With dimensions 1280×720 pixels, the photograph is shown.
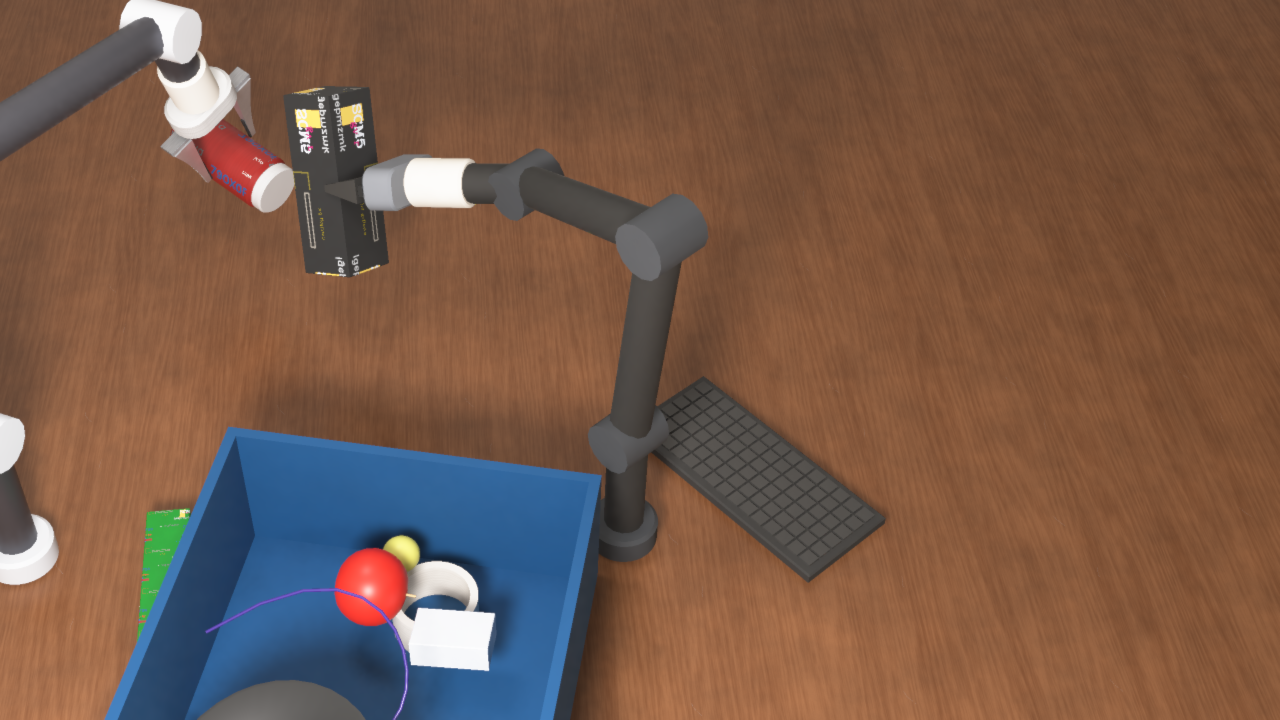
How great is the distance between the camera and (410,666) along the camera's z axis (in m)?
1.744

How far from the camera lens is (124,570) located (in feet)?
5.969

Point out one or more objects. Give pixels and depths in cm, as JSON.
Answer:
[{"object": "block", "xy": [453, 639], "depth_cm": 166.6}, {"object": "keyboard", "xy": [762, 480], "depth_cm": 192.9}]

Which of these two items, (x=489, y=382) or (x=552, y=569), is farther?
(x=489, y=382)

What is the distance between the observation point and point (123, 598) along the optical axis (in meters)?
1.793

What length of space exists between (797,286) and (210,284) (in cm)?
77.0

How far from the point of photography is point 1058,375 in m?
2.097

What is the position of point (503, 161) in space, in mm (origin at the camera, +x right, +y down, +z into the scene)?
(-195, -283, 2354)

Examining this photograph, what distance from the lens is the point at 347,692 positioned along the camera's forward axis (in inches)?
67.63

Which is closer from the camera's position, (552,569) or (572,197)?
(572,197)

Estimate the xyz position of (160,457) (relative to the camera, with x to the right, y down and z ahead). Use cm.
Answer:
(-56.3, 11.4, 193.6)

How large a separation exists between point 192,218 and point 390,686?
81.7 centimetres

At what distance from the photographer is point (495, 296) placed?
2.155 meters

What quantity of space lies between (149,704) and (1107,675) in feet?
3.257

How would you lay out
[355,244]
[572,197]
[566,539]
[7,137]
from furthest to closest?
1. [355,244]
2. [566,539]
3. [572,197]
4. [7,137]

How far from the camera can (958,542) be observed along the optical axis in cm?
189.8

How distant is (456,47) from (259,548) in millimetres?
996

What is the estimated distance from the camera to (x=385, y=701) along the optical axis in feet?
5.617
